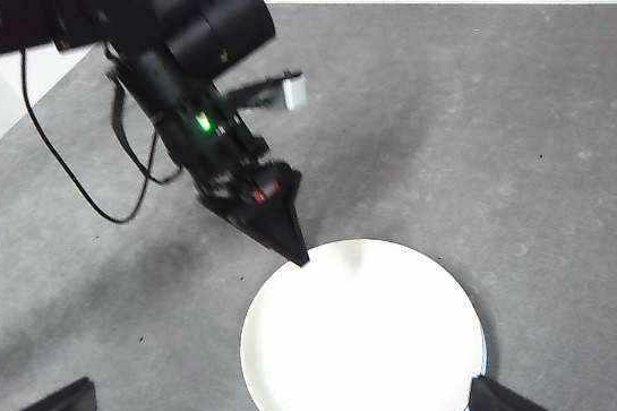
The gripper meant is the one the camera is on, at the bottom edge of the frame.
gap fingertips the white plate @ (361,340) ... 0.35 m.
